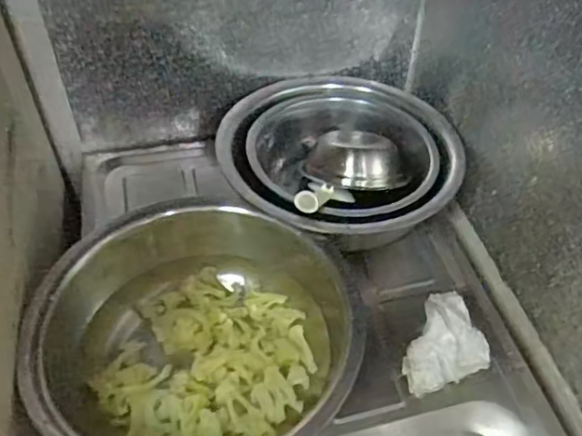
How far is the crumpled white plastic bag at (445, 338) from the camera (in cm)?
68.2
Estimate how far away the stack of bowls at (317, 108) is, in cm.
82.3
